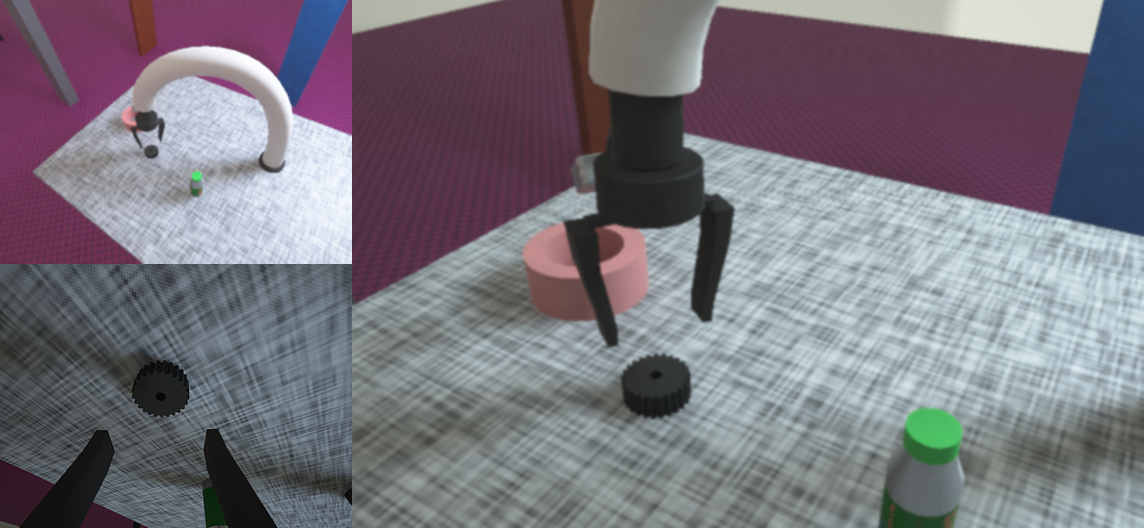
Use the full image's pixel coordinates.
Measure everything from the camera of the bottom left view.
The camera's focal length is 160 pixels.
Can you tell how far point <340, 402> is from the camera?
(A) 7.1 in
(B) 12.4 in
(A) 7.1 in
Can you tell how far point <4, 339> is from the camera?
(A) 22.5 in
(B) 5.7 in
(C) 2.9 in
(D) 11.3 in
(B) 5.7 in
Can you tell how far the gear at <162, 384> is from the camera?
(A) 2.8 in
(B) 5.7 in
(B) 5.7 in
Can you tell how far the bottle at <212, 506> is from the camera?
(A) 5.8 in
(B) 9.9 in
(B) 9.9 in
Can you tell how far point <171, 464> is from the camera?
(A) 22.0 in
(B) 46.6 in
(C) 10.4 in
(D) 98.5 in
(C) 10.4 in
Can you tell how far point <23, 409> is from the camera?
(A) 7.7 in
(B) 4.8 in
(A) 7.7 in
